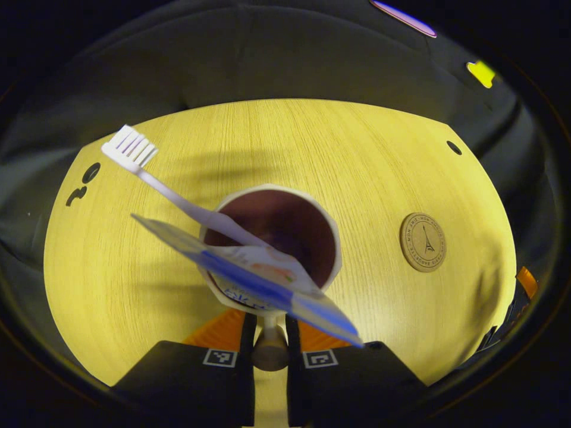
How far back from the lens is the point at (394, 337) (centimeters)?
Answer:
Approx. 15.9 centimeters
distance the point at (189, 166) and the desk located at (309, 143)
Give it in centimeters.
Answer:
Approx. 18.1 centimeters
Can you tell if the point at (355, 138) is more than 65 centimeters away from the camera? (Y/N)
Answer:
N
